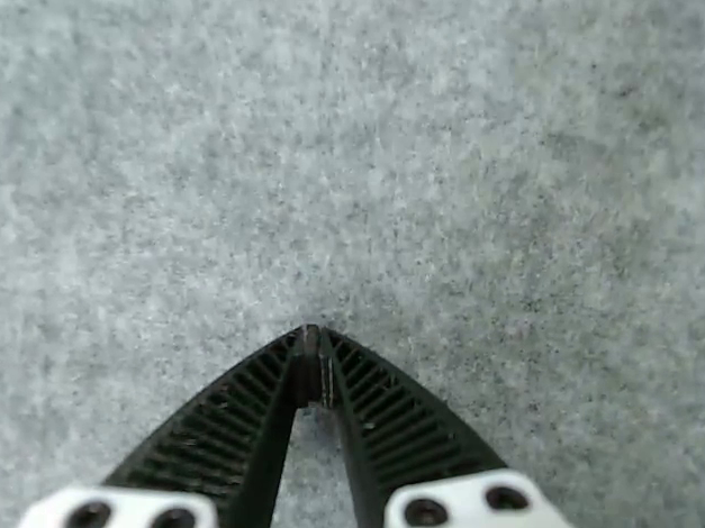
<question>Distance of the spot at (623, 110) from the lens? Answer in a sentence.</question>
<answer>The depth at the spot at (623, 110) is 4.7 inches.</answer>
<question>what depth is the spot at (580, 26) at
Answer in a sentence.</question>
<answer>Seen from the camera, the spot at (580, 26) lies at a depth of 4.9 inches.</answer>
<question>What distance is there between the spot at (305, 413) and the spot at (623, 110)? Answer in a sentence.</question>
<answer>As the crow flies, the spot at (305, 413) to the spot at (623, 110) is 4.1 inches.</answer>
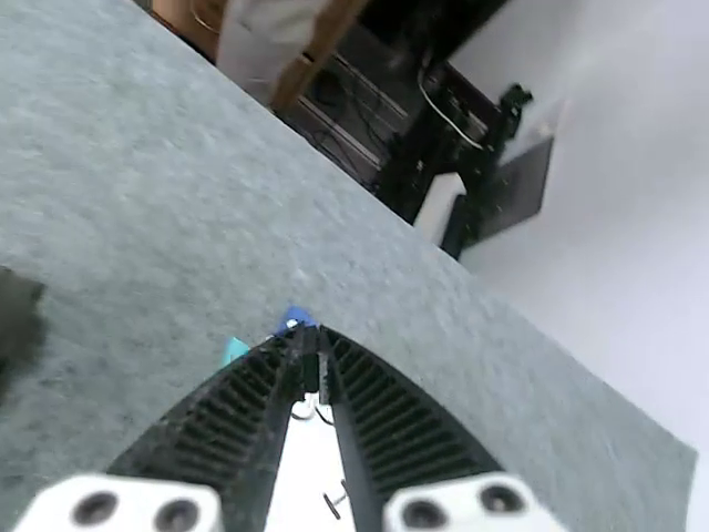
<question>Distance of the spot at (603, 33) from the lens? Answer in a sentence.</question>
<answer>The depth at the spot at (603, 33) is 41.2 inches.</answer>
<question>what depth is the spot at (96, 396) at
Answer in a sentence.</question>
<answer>Seen from the camera, the spot at (96, 396) lies at a depth of 11.9 inches.</answer>
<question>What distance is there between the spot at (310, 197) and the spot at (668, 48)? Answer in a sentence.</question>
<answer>As the crow flies, the spot at (310, 197) to the spot at (668, 48) is 31.5 inches.</answer>
